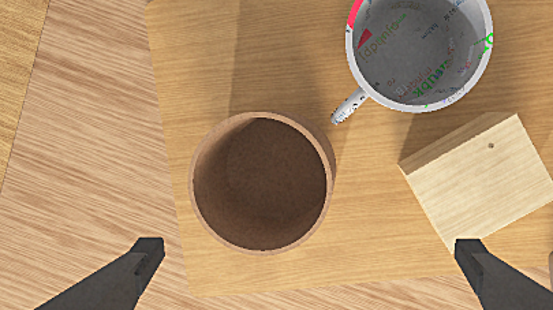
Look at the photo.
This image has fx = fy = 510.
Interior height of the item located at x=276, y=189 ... 0.101 m
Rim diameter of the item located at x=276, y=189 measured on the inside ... 0.095 m
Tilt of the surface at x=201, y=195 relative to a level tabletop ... 89 deg
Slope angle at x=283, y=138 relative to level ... 0 deg
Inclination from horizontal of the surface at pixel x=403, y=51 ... 0 deg
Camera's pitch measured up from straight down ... 10 deg
